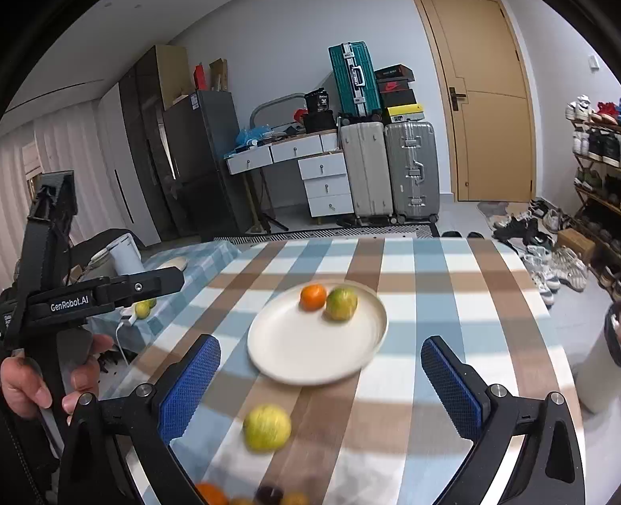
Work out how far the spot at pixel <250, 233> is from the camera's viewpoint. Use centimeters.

227.3 centimeters

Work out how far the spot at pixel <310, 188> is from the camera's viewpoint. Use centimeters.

189.5 centimeters

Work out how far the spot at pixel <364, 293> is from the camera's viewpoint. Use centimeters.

36.5 centimeters

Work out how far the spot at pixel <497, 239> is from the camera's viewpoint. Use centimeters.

127.1 centimeters

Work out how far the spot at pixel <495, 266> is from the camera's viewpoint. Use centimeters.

37.0 centimeters

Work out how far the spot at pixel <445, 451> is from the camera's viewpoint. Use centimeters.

14.5 centimeters

